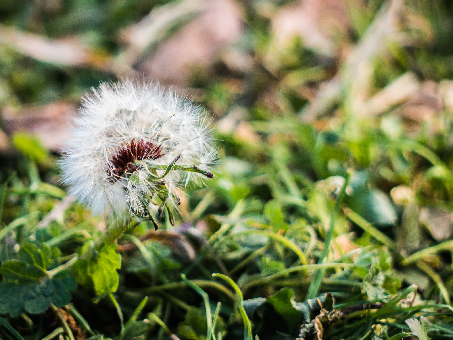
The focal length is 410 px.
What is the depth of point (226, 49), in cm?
22.7
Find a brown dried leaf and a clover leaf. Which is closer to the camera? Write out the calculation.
Brown dried leaf: pixel (42, 121), depth ≈ 18.0 cm
Clover leaf: pixel (98, 268), depth ≈ 10.3 cm
Depths: 10.3 < 18.0
Closer to the camera: clover leaf
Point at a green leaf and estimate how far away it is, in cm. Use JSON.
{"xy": [370, 202], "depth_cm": 14.4}
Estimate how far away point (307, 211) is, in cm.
14.4
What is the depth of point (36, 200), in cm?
14.9
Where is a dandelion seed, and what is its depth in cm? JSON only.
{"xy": [136, 149], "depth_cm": 9.8}
